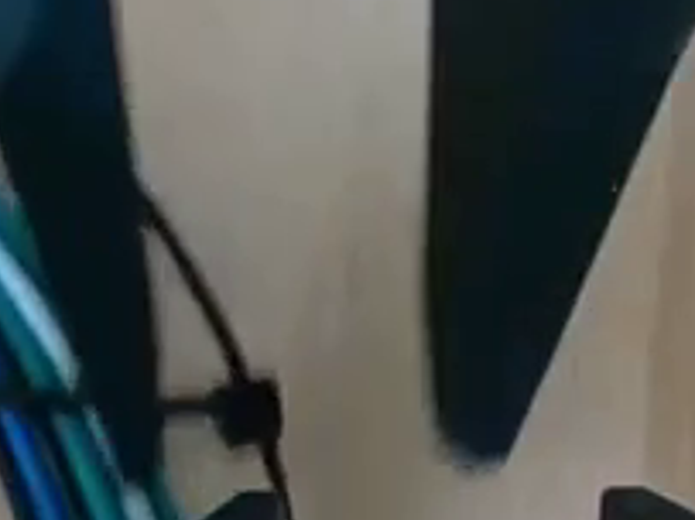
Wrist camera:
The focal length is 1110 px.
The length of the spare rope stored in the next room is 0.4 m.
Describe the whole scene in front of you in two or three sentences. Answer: A pale, beige surface fills the background, with a large dark tapered shape coming down from the top right and another dark shape on the left. Blue, teal and whitish cable-like strands bunch together at the lower left, near a thin black cord with a small dark block on it. The view is blurry, and small dark shapes poke in along the bottom edge.
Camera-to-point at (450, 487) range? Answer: I'd estimate 12.7 cm.
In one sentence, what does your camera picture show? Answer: It shows a blurry close-up of large dark shapes, a thin black cord with a dark block on it, and blue and teal strands against a pale beige surface.
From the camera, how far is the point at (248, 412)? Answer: It's roughly 12.9 cm from the lens.
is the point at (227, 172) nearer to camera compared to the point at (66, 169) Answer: Nope.
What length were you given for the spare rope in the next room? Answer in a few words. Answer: 0.4 m
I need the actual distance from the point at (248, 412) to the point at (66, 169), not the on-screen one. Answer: Straight line: 5.0 cm.
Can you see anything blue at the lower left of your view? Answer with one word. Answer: Yes
